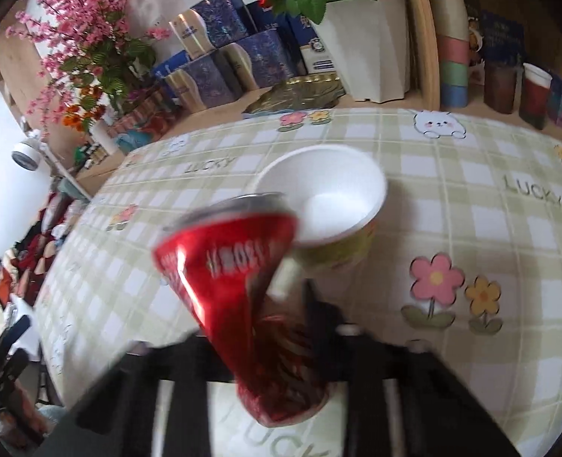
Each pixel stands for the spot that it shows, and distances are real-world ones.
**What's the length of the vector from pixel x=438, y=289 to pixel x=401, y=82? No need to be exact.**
about 345 millimetres

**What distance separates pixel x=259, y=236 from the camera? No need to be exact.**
about 77 millimetres

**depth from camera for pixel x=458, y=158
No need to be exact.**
about 177 millimetres

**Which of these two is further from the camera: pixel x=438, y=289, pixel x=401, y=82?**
pixel x=401, y=82

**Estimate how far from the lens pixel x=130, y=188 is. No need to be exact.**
about 391 millimetres

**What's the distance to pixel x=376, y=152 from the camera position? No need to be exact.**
about 217 millimetres

